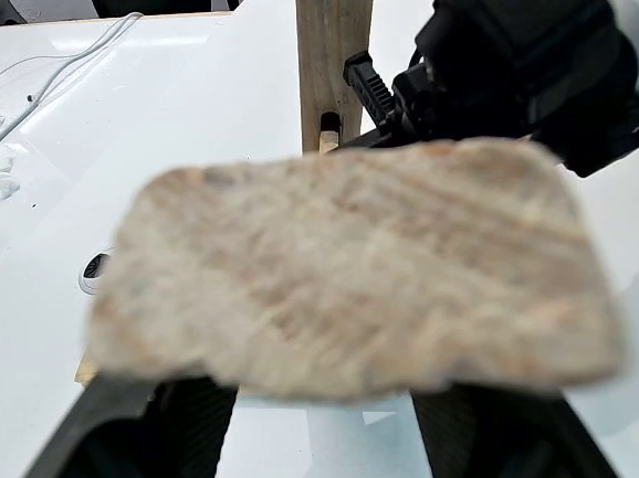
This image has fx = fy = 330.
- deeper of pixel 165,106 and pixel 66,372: pixel 165,106
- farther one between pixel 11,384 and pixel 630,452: pixel 11,384
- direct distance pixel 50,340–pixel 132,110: 11.3 inches
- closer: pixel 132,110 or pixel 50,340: pixel 50,340
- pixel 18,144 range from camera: 15.4 inches
